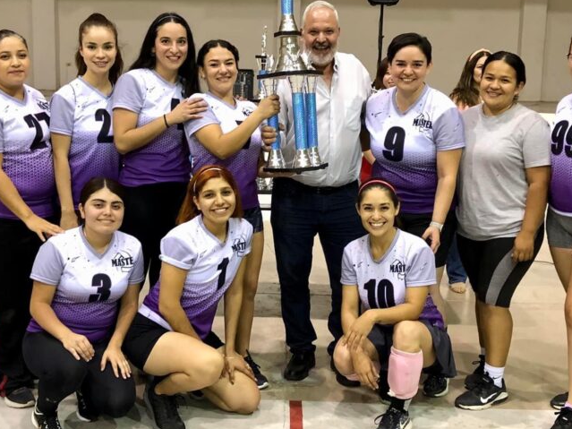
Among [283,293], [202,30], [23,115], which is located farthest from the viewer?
[202,30]

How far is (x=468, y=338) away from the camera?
398 cm

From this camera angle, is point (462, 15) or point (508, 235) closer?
point (508, 235)

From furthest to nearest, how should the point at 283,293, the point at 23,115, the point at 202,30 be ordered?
the point at 202,30, the point at 283,293, the point at 23,115

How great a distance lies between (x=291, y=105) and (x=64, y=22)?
9.10 metres

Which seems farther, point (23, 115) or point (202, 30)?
point (202, 30)

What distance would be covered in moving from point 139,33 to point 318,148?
28.9 feet

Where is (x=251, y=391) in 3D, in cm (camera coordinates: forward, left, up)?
(290, 14, -71)

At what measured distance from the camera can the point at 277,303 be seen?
15.0ft

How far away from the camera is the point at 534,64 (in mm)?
11241

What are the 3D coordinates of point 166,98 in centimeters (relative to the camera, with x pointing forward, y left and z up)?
(303, 50, 48)

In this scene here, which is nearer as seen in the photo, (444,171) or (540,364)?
(444,171)

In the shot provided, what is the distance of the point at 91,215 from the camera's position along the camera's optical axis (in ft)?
8.64

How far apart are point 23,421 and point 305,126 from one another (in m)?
1.60

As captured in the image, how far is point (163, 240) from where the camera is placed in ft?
9.20

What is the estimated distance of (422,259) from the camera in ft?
9.42

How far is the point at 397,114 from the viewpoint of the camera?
306 cm

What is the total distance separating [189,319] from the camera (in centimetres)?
294

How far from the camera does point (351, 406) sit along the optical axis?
3.04 meters

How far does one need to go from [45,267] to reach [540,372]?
232 cm

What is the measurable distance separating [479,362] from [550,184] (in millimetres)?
999

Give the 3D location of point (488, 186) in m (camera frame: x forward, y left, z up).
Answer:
(2.98, -0.82, 0.11)

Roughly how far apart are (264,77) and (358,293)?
961mm
